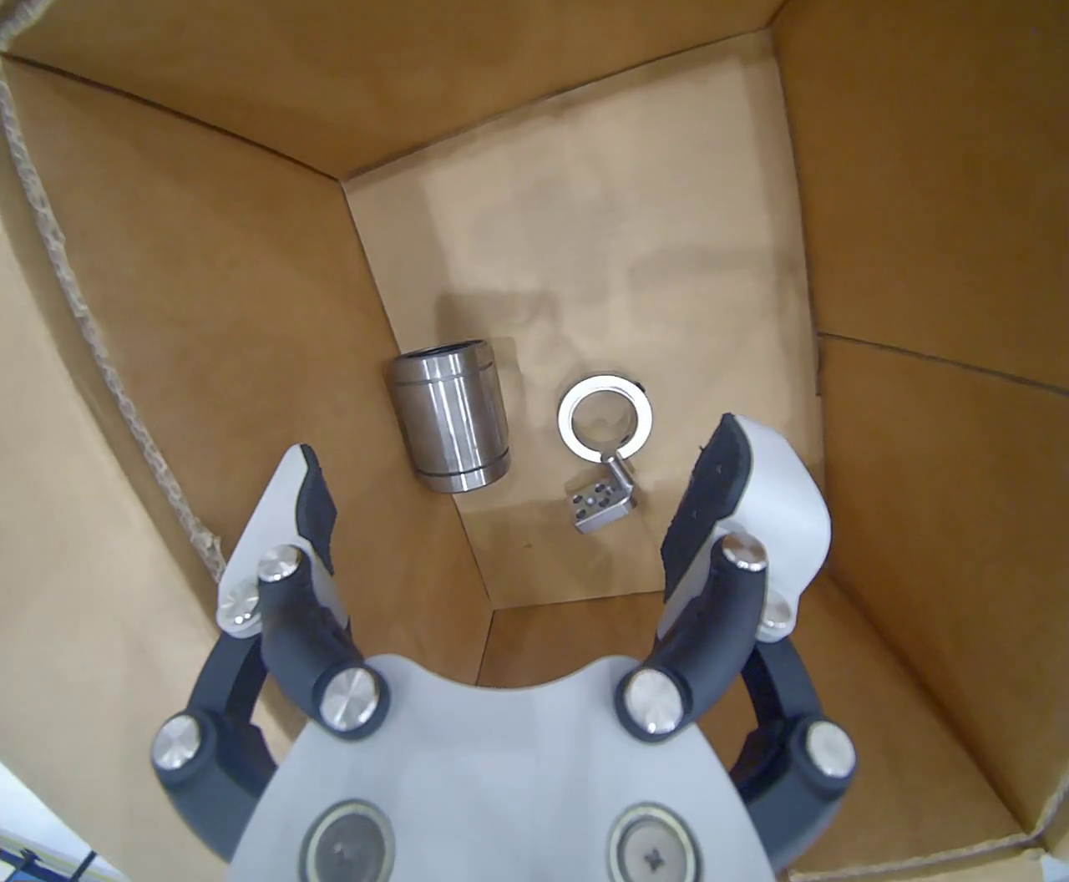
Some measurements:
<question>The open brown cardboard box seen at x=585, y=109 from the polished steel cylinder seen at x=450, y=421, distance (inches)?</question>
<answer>6.4 in.</answer>
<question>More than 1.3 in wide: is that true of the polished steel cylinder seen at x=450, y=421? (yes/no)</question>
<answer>Yes.</answer>
